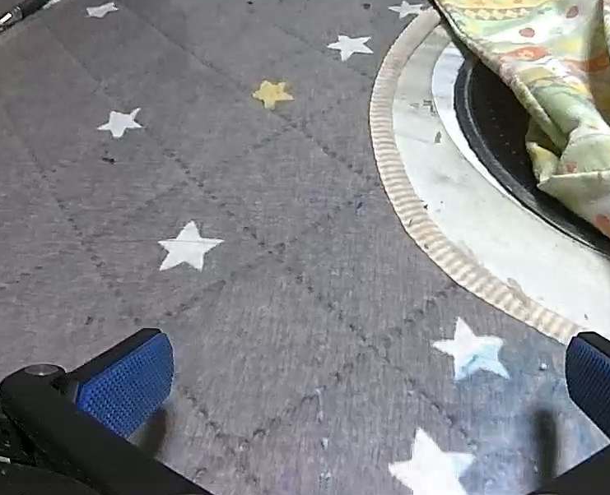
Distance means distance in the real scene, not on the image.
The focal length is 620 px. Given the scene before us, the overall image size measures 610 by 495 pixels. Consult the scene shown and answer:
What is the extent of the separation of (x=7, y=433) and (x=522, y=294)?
0.161m

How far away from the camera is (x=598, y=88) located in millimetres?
252

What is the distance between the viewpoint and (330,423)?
0.560ft

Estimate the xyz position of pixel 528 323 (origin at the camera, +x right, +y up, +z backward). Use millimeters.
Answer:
(71, -26, -187)

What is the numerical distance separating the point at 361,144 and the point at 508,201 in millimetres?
68

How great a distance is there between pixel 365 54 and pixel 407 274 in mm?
156

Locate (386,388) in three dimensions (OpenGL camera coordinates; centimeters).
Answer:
(2.3, -4.2, -17.7)

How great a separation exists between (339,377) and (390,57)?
0.636 ft

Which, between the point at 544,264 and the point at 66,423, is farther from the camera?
the point at 544,264

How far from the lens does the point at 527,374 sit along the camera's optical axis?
0.174m

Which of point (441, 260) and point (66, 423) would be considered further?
point (441, 260)

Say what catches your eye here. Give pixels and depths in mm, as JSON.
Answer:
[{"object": "table", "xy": [121, 185], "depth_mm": 253}]

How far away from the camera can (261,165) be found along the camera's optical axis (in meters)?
0.254

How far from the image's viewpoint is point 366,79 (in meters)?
0.299

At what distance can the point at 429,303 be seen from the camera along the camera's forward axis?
0.198 metres

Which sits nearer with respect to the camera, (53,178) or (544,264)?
(544,264)

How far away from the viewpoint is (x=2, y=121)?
0.985 feet

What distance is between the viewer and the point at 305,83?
29.8 centimetres
